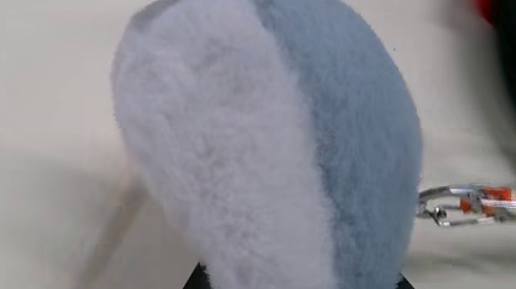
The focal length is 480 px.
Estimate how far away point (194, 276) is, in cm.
7.1
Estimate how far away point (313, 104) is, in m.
0.062
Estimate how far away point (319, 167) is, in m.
0.060
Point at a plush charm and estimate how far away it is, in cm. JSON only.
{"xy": [267, 113], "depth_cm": 6.1}
